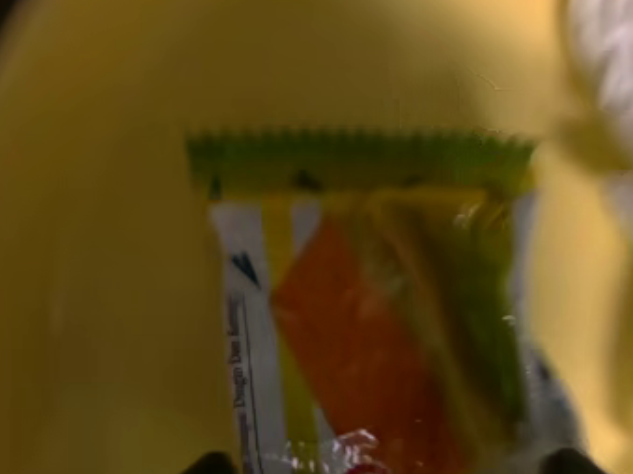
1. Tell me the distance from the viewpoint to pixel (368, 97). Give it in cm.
The depth is 10.1 cm.
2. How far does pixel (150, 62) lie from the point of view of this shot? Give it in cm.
It's roughly 9.2 cm from the lens.
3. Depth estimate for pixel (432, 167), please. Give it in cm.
Its depth is about 9.5 cm.
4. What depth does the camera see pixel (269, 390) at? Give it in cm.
Around 8.9 cm.
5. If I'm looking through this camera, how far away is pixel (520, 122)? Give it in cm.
Looks like 10.3 cm.
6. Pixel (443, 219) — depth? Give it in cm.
Maybe 9.1 cm.
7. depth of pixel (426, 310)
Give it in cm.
The camera is 9.0 cm from pixel (426, 310).
